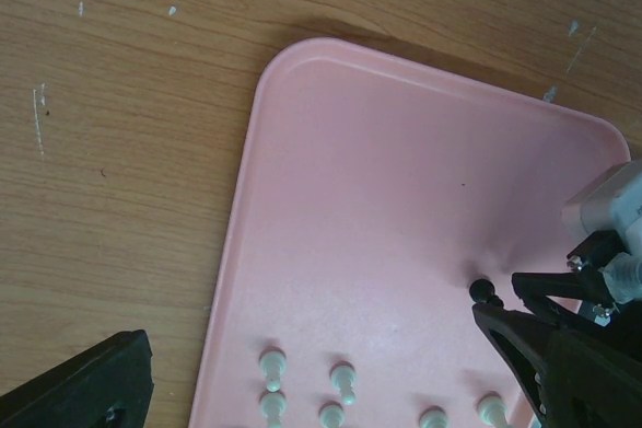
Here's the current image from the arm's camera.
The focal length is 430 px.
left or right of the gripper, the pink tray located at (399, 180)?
right
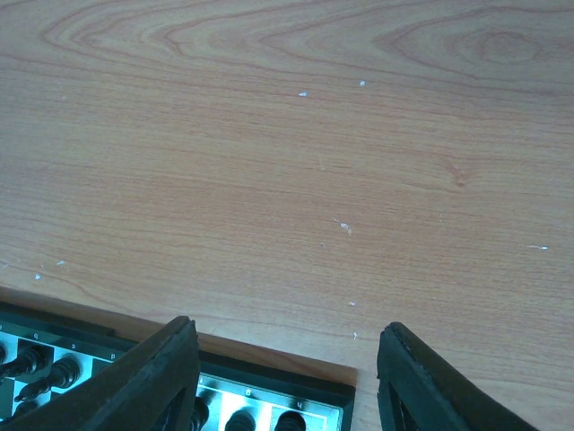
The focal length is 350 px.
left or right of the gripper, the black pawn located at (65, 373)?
left
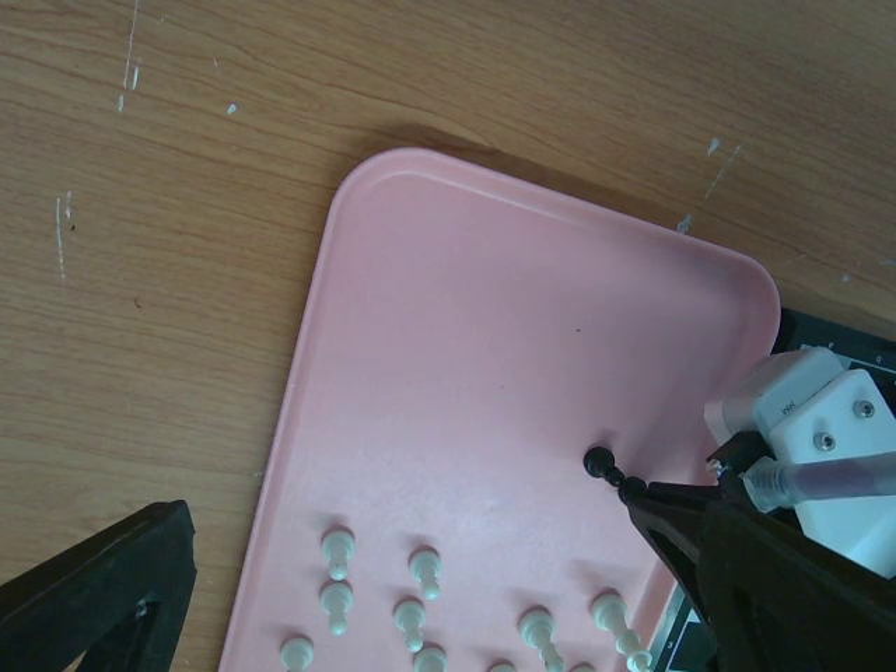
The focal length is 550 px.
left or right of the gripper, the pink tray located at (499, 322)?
right
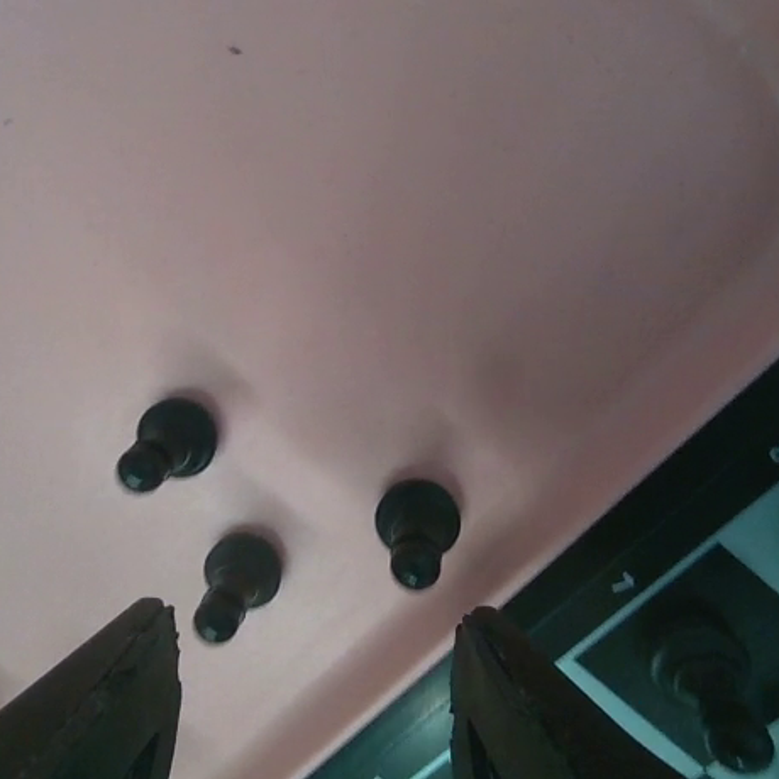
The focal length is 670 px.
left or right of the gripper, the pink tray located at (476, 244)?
right
